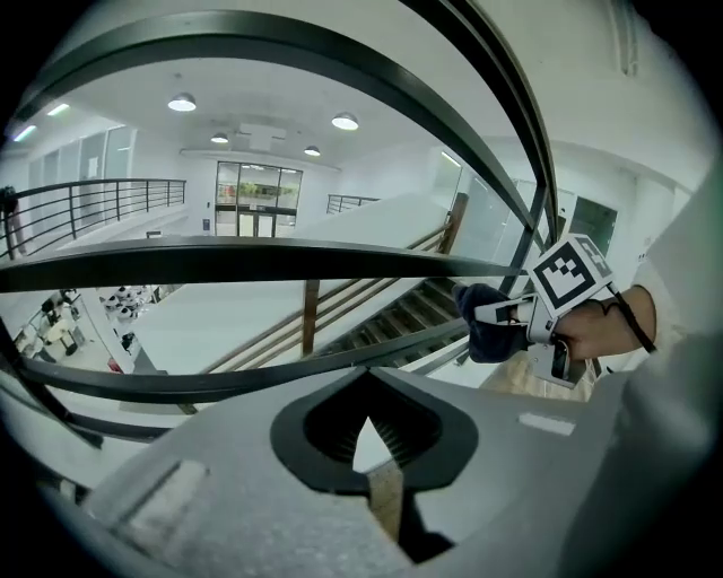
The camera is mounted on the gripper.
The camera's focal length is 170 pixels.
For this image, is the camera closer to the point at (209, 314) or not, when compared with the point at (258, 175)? Yes.
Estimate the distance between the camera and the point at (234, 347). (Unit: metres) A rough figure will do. 1.6 meters.
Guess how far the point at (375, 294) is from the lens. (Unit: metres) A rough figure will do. 2.2 meters.
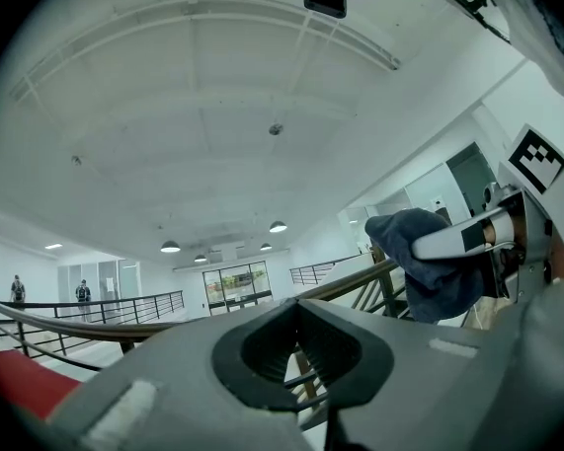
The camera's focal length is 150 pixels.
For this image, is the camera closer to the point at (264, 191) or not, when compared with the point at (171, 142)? No.
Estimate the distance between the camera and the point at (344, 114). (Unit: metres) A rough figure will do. 2.3 meters.
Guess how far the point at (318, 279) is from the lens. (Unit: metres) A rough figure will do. 5.3 meters.
